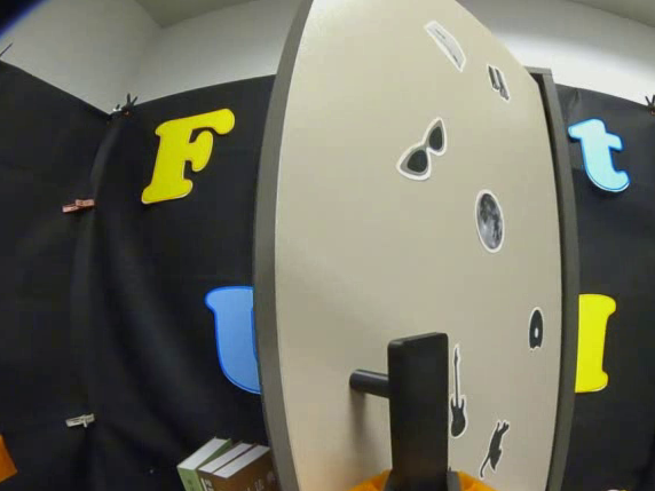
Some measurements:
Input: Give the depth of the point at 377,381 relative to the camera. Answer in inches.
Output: Looks like 4.9 in.
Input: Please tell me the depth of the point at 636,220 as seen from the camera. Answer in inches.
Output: 21.7 in.
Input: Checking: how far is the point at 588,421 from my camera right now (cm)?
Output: It's about 51.9 cm away.
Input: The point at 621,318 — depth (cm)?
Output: 53.3 cm, roughly.
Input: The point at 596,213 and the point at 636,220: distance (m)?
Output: That's roughly 0.098 m.
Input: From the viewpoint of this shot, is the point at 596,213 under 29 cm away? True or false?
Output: false
